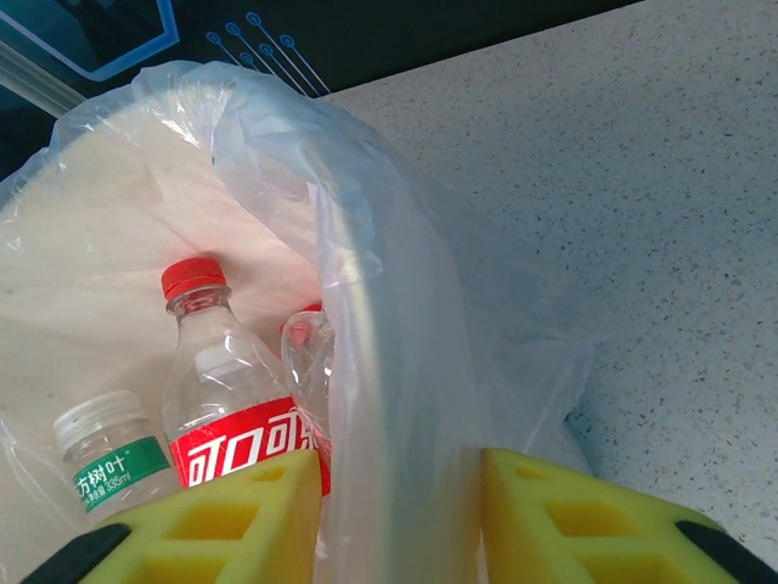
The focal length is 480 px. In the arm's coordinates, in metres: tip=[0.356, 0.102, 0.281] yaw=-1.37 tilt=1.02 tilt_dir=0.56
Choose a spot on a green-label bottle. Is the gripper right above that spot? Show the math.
Green-label bottle: at (111, 467)
Going straight down, the gripper lands at: (607, 515)
Error right in the picture ≈ -0.189 m
Error up in the picture ≈ 0.018 m
Picture right, in the arm's axes = (cos(yaw), sin(yaw)) = (cos(-1.37), sin(-1.37)) = (0.199, -0.980)
Picture up, in the arm's axes = (-sin(yaw), cos(yaw)) = (0.980, 0.199)
Move = error right × picture right + error up × picture up = -0.189 × (0.199, -0.980) + 0.018 × (0.980, 0.199) = (-0.020, 0.189) m
New position = tip + move = (0.356, 0.102) + (-0.020, 0.189) = (0.336, 0.291) m
Length of the move = √((-0.020)² + 0.189²) = 0.190 m
Lined up (within 0.02 m)? 0.190 ≥ 0.02, so no
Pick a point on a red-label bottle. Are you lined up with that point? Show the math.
Red-label bottle: at (232, 415)
Going straight down, the gripper lands at: (607, 515)
Error right in the picture ≈ -0.114 m
Error up in the picture ≈ 0.035 m
Picture right, in the arm's axes = (cos(yaw), sin(yaw)) = (cos(-1.37), sin(-1.37)) = (0.199, -0.980)
Picture up, in the arm's axes = (-sin(yaw), cos(yaw)) = (0.980, 0.199)
Move = error right × picture right + error up × picture up = -0.114 × (0.199, -0.980) + 0.035 × (0.980, 0.199) = (0.012, 0.119) m
New position = tip + move = (0.356, 0.102) + (0.012, 0.119) = (0.368, 0.221) m
Length of the move = √(0.012² + 0.119²) = 0.120 m
Lined up (within 0.02 m)? 0.120 ≥ 0.02, so no
